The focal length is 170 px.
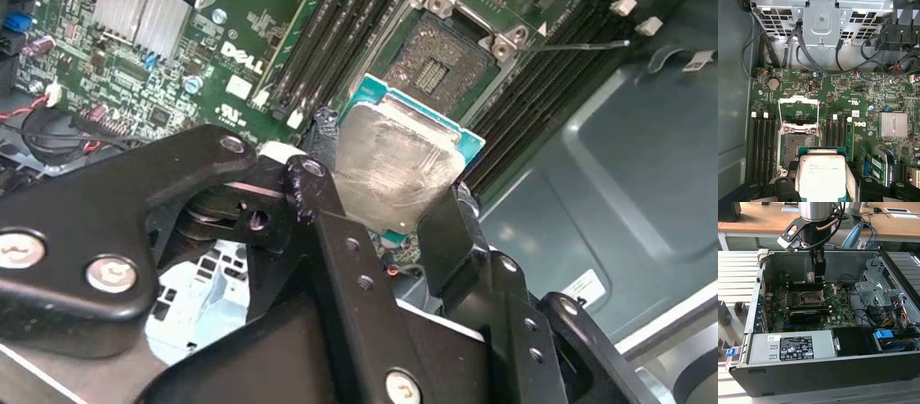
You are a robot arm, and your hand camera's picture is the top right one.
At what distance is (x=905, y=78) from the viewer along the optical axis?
0.982 feet

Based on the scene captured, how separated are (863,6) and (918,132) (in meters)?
0.224

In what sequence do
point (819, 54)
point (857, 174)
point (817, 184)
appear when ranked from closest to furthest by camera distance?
point (857, 174) < point (817, 184) < point (819, 54)

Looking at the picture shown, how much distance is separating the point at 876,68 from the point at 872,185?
0.814ft

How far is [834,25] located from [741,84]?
164 mm

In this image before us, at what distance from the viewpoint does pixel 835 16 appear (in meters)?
0.221

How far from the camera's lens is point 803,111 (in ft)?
0.955

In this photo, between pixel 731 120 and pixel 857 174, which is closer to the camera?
pixel 857 174

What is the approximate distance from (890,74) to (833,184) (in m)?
0.216

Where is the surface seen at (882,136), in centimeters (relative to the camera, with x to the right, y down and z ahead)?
(10.6, 5.9, 28.0)

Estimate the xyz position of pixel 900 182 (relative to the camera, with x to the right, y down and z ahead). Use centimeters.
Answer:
(5.3, 5.3, 10.9)

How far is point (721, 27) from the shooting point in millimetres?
199

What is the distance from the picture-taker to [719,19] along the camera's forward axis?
0.634 ft

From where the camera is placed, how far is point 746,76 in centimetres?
27.4

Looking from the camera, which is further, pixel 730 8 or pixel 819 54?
pixel 819 54

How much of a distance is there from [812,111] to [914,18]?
0.201 meters

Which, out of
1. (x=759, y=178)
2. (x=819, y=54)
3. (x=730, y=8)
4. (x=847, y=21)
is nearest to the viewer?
(x=730, y=8)

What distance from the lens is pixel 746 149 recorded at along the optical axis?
0.281 m

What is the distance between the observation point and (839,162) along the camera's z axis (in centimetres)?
15.4

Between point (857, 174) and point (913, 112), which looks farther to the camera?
point (913, 112)

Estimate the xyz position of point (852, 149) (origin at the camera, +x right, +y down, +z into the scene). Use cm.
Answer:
(5.0, 7.4, 25.6)

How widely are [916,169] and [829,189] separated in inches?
7.90

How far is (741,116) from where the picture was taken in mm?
261
